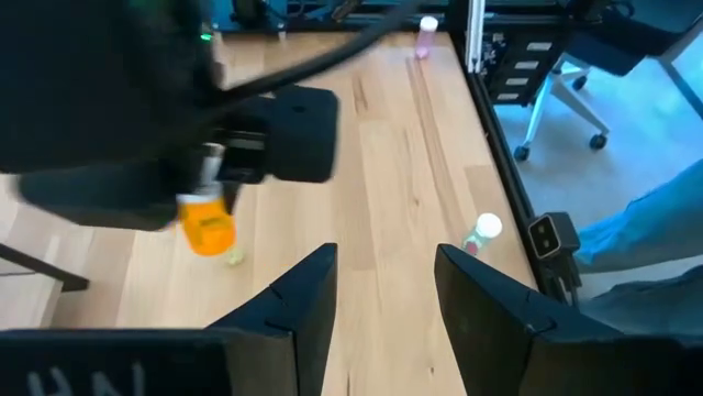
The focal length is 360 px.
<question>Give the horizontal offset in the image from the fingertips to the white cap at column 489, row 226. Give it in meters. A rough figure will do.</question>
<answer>right by 0.13 meters</answer>
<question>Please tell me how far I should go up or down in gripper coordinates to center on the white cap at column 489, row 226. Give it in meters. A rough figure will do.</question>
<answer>down by 0.10 meters</answer>
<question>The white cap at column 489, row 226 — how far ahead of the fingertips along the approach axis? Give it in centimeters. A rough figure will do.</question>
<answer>26 centimeters</answer>
